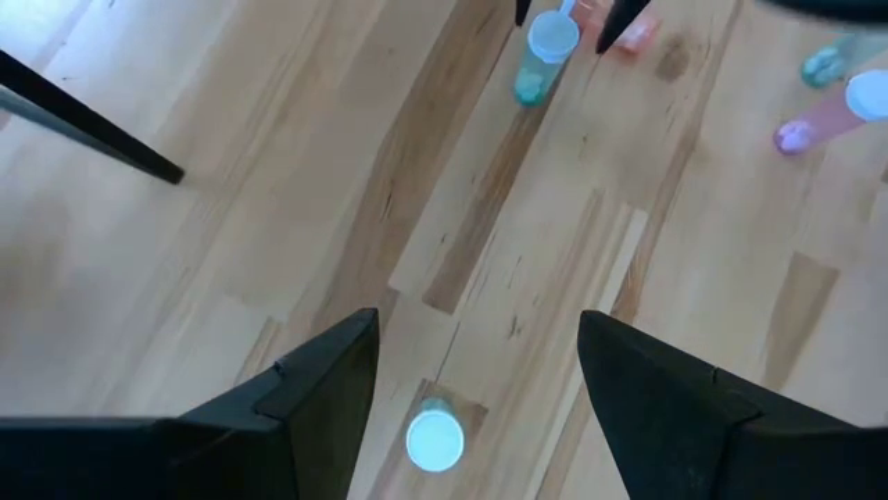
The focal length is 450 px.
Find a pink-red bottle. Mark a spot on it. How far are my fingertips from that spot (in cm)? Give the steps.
Where the fingertips would meet: at (489, 333), depth ≈ 11.0 cm
Pink-red bottle: at (852, 106), depth ≈ 24.1 cm
Forward = object depth - fingertip depth = 24.1 - 11.0 = 13.1 cm
Right of the fingertips ≈ 21.0 cm
Down from the fingertips ≈ -9.9 cm
Distance = √(forward² + right² + down²) = √(13.1² + 21.0² + (-9.9)²) = 26.7 cm
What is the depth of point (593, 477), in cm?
26.2
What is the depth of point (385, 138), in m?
0.290
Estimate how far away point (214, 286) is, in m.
0.271
